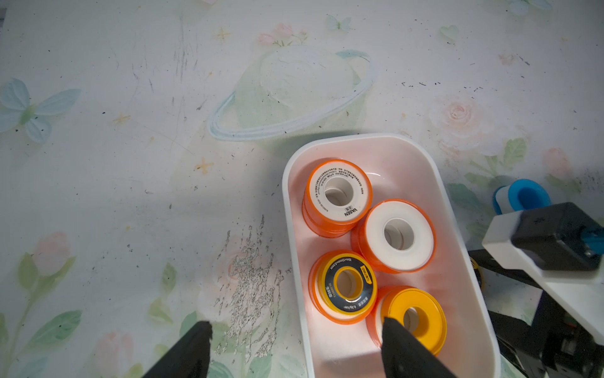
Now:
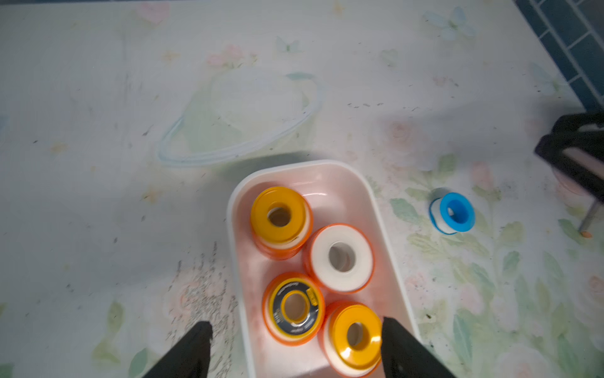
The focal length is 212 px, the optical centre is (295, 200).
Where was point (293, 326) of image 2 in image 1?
[347, 302]
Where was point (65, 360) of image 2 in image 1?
[123, 314]
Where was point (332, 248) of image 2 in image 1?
[387, 225]
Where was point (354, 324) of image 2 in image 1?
[409, 309]
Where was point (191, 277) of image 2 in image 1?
[239, 247]
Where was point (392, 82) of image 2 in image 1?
[451, 60]
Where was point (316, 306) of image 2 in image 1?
[371, 285]
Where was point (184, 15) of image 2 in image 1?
out of view
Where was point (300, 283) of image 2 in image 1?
[354, 260]
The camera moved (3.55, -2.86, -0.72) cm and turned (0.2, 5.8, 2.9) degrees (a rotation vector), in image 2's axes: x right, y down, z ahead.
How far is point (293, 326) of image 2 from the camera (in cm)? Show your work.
Match in image 1: (347, 302)
Lens distortion: small, but non-square pixels can throw off triangulation
Depth ≈ 21.9 cm
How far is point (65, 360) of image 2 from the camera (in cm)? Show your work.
Match in image 1: (123, 314)
Lens distortion: small, but non-square pixels can throw off triangulation
Depth ≈ 22.0 cm
